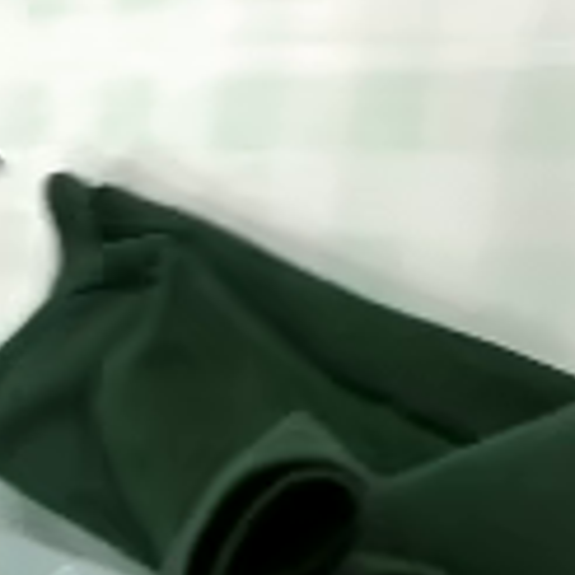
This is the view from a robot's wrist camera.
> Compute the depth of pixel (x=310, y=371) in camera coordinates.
Maybe 19.5 in.
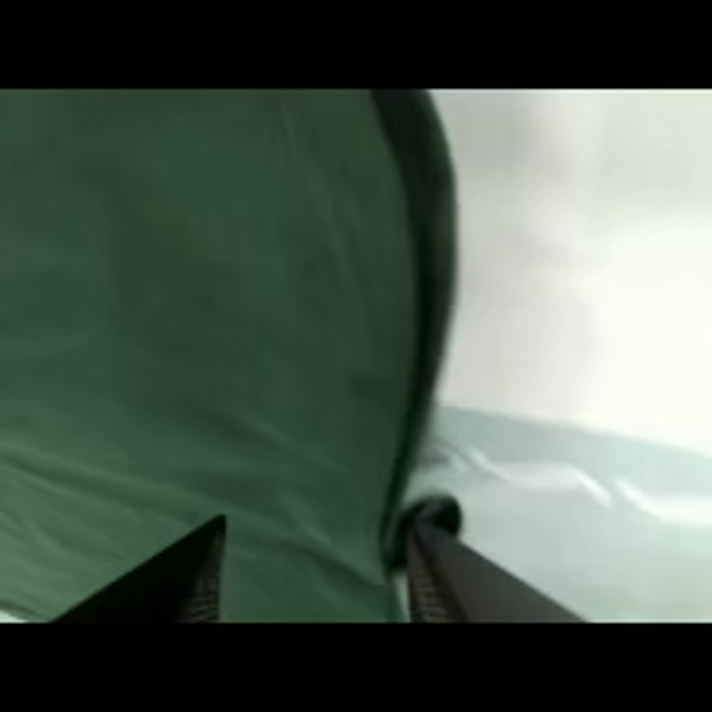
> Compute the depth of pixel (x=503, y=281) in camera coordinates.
Maybe 6.5 in.
